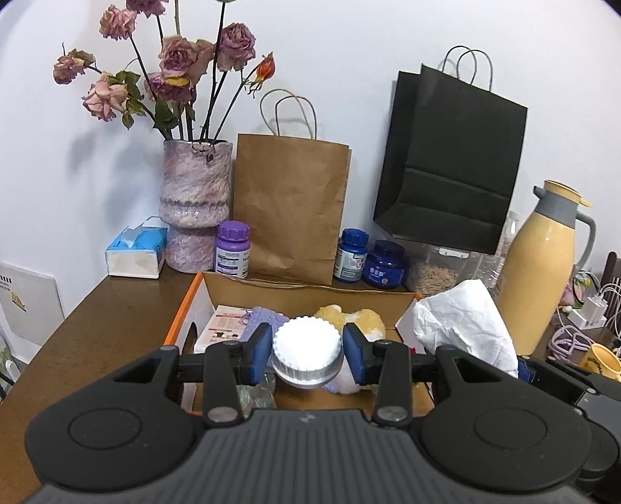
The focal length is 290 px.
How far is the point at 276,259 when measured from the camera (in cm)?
54.2

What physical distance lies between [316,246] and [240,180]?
7.38 inches

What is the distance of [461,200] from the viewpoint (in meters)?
0.484

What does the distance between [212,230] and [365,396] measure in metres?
0.376

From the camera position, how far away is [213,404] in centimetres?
6.2

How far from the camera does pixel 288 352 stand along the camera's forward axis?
5.26 inches

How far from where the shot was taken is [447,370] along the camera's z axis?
0.257ft

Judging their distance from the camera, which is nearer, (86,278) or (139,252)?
(139,252)

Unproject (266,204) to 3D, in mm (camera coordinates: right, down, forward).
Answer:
(-77, -98, 514)

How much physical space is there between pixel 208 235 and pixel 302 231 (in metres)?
0.171

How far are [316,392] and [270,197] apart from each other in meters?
0.339

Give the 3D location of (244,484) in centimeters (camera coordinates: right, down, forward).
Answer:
(-1.1, 3.9, 3.8)

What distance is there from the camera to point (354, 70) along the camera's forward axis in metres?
0.480

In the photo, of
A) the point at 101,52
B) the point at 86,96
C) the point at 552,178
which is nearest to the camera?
the point at 86,96

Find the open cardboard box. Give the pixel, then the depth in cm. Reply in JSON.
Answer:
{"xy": [307, 297], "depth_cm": 40.9}

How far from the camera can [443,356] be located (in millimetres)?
90

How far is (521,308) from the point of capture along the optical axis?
394 millimetres

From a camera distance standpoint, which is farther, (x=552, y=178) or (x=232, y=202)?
(x=552, y=178)
